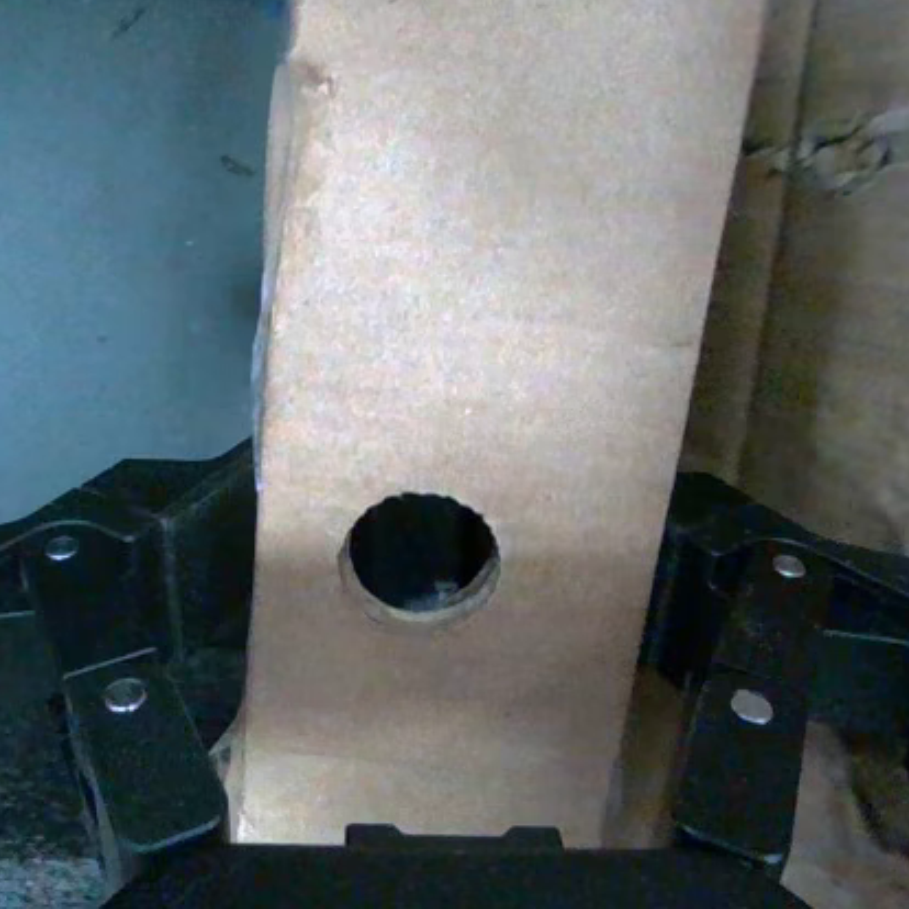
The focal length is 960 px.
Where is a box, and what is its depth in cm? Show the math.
Pixel: (488, 361)
Edge pixels: (265, 320), (694, 370)
Apparent size = sqrt((694 - 265)^2 + (370 - 320)^2) = 432 px
True size: about 5.3 cm
Distance from the camera = focal length * true size / apparent size = 960 * 5.3 / 432 = 11.8 cm
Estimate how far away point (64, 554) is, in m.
0.11
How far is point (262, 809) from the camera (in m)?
0.13
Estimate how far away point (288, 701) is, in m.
0.13
